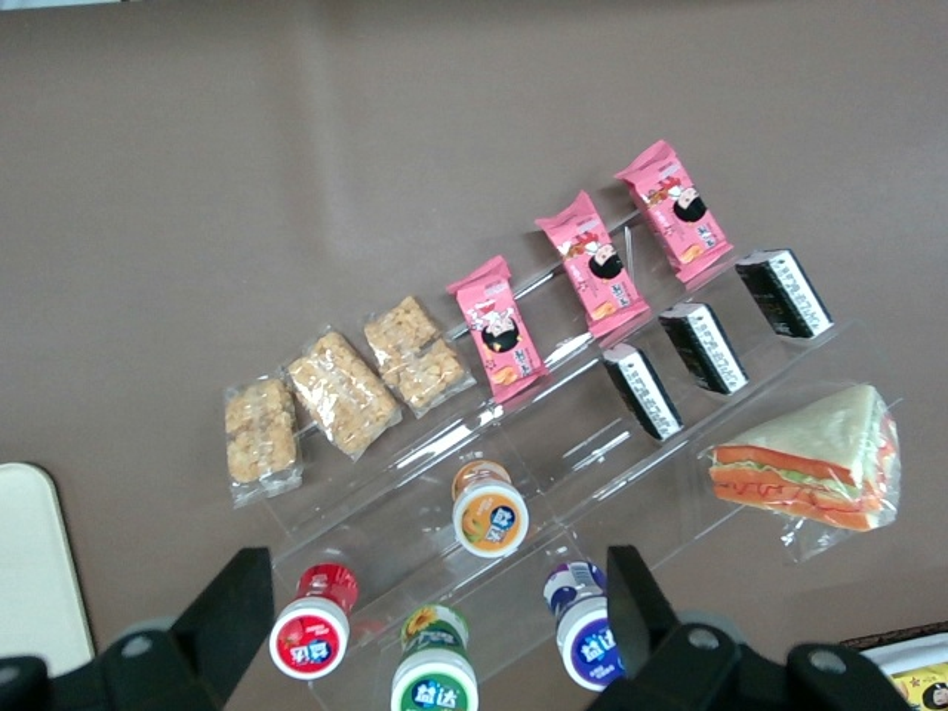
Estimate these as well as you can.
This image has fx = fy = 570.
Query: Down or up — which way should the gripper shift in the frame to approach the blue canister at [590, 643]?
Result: down
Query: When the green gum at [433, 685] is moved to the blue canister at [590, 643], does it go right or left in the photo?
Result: right
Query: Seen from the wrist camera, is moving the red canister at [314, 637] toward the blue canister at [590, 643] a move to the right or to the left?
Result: right
